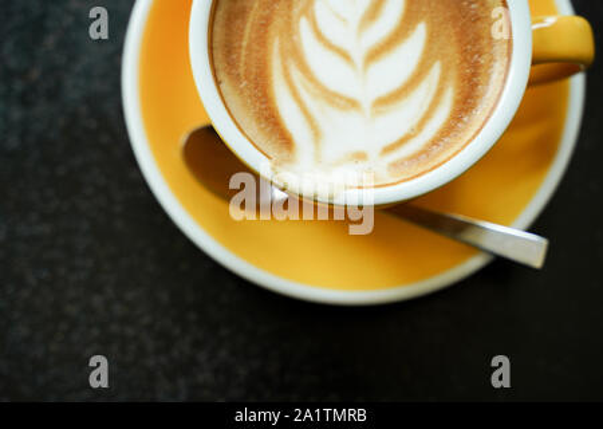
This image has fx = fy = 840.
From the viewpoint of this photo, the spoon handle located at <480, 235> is 0.27 meters away.
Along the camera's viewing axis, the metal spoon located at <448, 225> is 0.27 meters out.
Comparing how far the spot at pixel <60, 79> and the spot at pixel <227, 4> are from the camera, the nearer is the spot at pixel <227, 4>.
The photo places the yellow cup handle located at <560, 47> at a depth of 0.24 meters.
